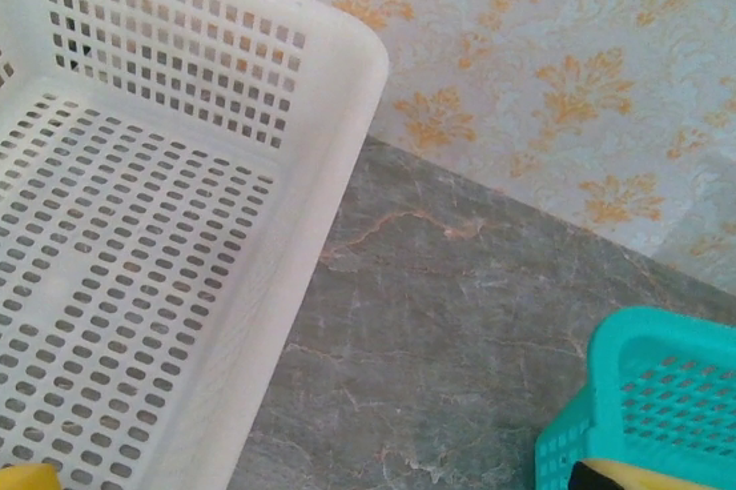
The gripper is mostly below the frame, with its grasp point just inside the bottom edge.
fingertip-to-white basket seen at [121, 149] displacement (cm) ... 12.7 left; 0.7 up; 28.5 forward
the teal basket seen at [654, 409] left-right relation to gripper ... right
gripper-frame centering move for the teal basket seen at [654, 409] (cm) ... 19.2 right; 11.2 down
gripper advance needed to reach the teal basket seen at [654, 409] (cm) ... 16.7
